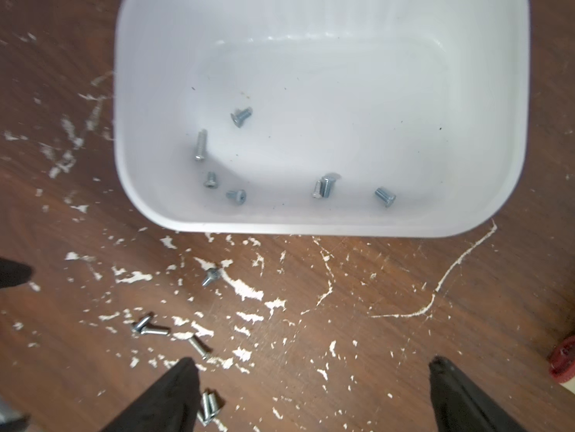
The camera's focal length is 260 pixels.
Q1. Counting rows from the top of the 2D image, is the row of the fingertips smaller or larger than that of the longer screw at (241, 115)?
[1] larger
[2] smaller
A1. 1

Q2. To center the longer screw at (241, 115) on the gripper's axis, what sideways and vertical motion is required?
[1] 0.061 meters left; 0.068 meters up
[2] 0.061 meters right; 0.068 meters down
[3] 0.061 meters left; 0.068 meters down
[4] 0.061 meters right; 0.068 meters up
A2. 1

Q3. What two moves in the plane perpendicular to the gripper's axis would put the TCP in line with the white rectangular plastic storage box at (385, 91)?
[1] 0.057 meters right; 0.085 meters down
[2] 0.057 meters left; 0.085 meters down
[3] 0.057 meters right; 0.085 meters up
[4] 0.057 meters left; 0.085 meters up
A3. 3

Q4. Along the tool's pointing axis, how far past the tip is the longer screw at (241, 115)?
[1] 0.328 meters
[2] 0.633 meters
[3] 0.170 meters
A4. 3

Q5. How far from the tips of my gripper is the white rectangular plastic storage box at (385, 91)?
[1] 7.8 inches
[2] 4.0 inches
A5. 1

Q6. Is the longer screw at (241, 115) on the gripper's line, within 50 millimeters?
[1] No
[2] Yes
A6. 1

